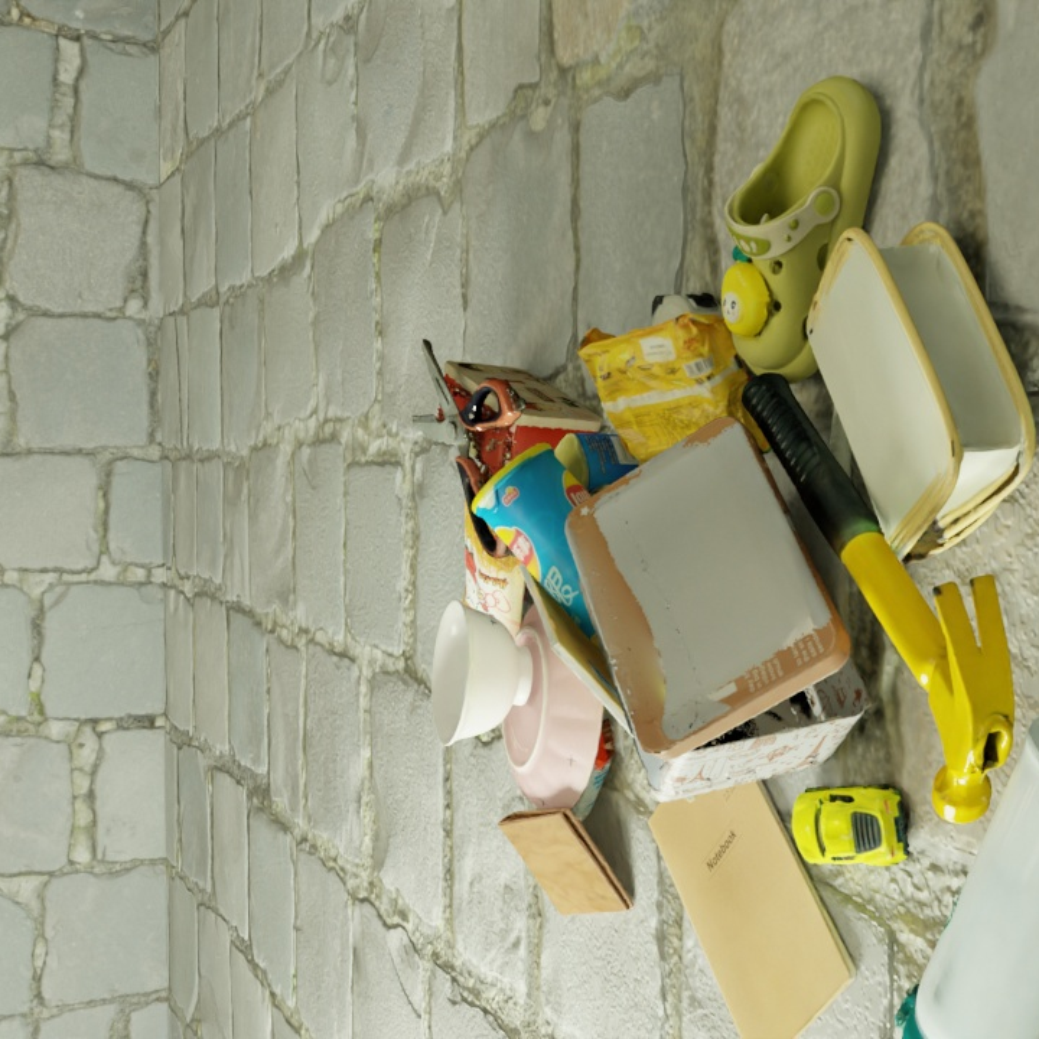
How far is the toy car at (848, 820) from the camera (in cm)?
81.1
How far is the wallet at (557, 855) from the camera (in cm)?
109.7
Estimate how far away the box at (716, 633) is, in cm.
79.0
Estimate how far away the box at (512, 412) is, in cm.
113.8
